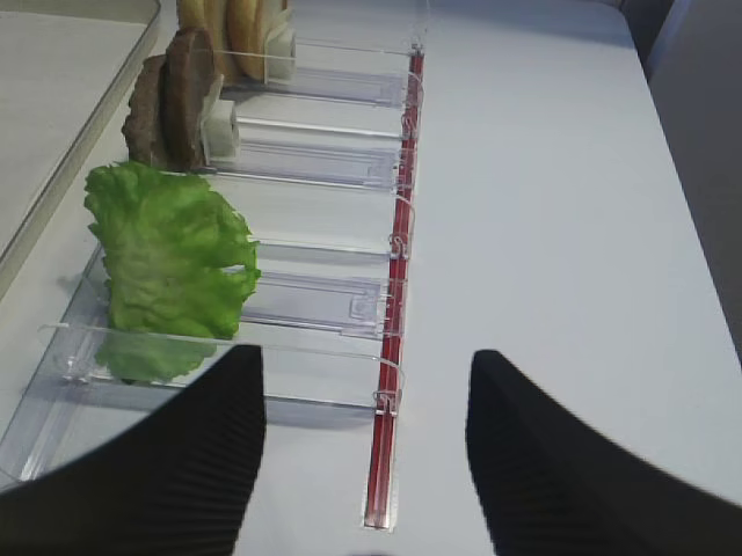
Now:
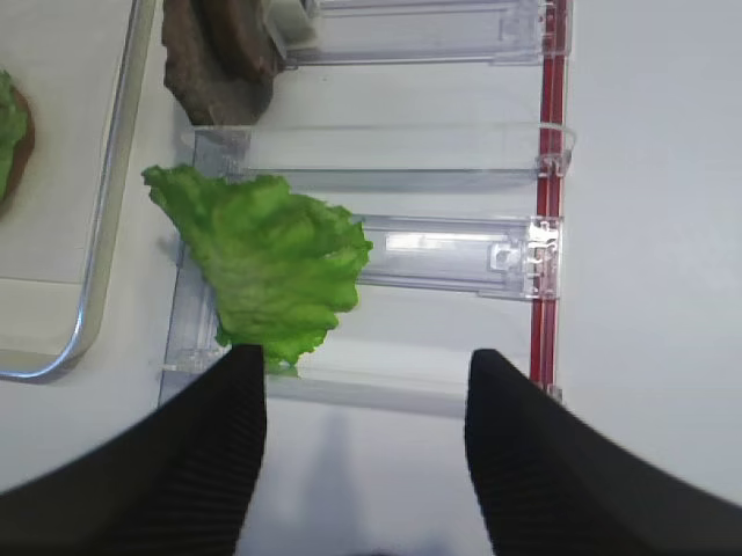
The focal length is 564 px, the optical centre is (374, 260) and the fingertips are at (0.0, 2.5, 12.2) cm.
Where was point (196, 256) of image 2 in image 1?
[114, 244]
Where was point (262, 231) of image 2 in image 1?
[178, 223]
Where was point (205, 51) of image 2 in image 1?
[157, 120]
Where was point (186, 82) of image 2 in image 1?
[139, 130]
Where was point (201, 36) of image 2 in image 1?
[157, 108]
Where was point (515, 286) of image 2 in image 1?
[369, 329]
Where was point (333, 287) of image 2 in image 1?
[221, 306]
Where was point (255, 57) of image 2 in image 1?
[191, 140]
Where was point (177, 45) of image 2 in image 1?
[140, 106]
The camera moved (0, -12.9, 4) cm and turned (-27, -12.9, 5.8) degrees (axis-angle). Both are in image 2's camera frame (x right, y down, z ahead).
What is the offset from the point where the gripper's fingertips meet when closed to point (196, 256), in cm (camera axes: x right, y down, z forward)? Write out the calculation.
Same point in image 1: (114, 244)
Lens distortion: small
Without the rotation = (114, 244) rotated by (27, 12.9, -5.8) degrees = (222, -12)
Parallax in y = -12 − 256 = -268 px
Pixels from centre = -12 − 260 = -272 px
Depth = (focal length × move down − pixels from centre × move ahead) / parallax = (564 × (-12.9) − (-272) × 4) / (-268) = (-7275.6 − (-1088)) / (-268) = -6187.6 / (-268) = 23.1 cm
Right of the camera = (x − centre x) × depth / focal length = (196 − 374) × 23.1 / 564 = -7.3 cm
Down from the camera = (y − centre y) × depth / focal length = (256 − 260) × 23.1 / 564 = -0.2 cm
From the fingertips = (right, down, depth) − fingertips = (-7.3, -0.2, 23.1) − (0.0, 2.5, 12.2) = (-7.3, -2.7, 10.9) cm
Is that point where the fingertips would close? no
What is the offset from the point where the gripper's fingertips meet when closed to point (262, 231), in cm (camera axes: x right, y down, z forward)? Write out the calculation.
Same point in image 1: (178, 223)
Lens distortion: small
Without the rotation = (178, 223) rotated by (27, 12.9, -5.8) degrees = (279, -48)
Parallax in y = -48 − 231 = -279 px
Pixels from centre = -48 − 260 = -308 px
Depth = (focal length × move down − pixels from centre × move ahead) / parallax = (564 × (-12.9) − (-308) × 4) / (-279) = (-7275.6 − (-1232)) / (-279) = -6043.6 / (-279) = 21.7 cm
Right of the camera = (x − centre x) × depth / focal length = (262 − 374) × 21.7 / 564 = -4.3 cm
Down from the camera = (y − centre y) × depth / focal length = (231 − 260) × 21.7 / 564 = -1.1 cm
From the fingertips = (right, down, depth) − fingertips = (-4.3, -1.1, 21.7) − (0.0, 2.5, 12.2) = (-4.3, -3.6, 9.5) cm
Is that point where the fingertips would close? no
